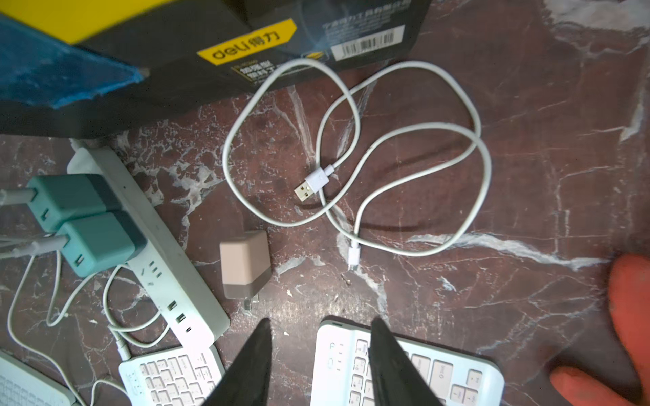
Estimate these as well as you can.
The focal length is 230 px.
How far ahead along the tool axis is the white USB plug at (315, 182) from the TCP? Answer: Around 4.3 inches.
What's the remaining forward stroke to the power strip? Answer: Around 3.8 inches.
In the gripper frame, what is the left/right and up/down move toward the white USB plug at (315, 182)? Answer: Left 0.2 inches, up 0.7 inches.
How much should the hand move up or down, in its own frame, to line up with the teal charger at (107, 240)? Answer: Down 1.0 inches.
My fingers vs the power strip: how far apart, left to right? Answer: Left 5.3 inches.
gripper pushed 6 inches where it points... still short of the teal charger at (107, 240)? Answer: No.
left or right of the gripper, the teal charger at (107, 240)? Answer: Left.
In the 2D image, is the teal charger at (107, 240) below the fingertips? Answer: No.
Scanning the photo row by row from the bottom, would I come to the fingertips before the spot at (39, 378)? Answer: No.
